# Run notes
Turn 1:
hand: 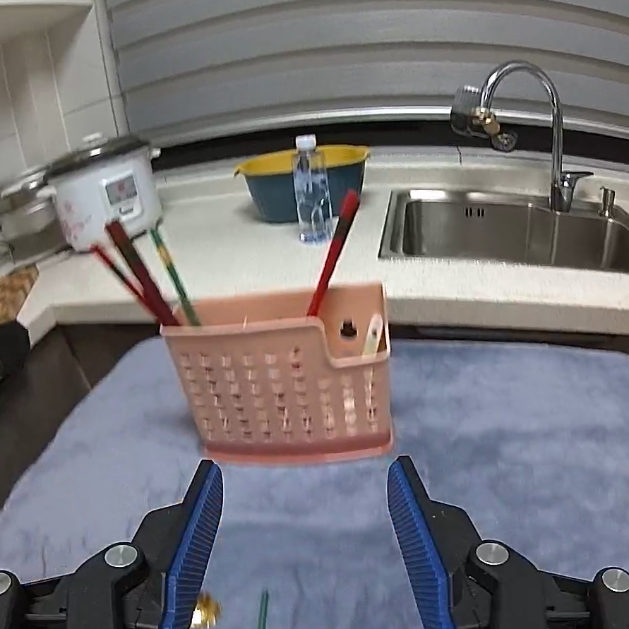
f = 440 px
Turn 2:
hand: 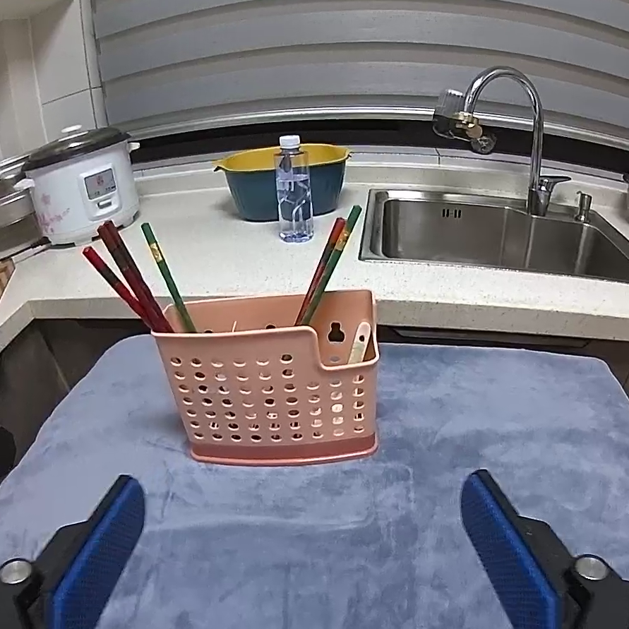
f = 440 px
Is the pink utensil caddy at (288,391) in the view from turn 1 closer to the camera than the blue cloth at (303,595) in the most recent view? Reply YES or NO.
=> NO.
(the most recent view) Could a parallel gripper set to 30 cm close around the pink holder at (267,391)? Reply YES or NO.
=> YES.
